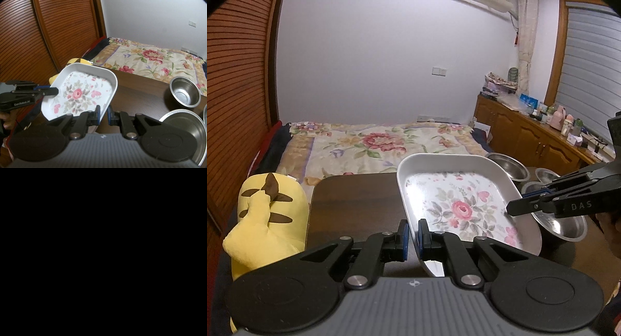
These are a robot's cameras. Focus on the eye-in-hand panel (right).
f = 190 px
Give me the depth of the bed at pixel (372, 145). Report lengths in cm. approx. 112.3 centimeters
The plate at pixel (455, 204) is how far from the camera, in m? approx. 0.203 meters
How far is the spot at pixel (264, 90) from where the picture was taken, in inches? approx. 29.1 inches
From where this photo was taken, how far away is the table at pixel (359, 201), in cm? approx. 34.6 centimeters
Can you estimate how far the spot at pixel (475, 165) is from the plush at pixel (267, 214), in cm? approx. 43.8 centimeters
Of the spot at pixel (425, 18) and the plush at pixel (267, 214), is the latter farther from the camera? no
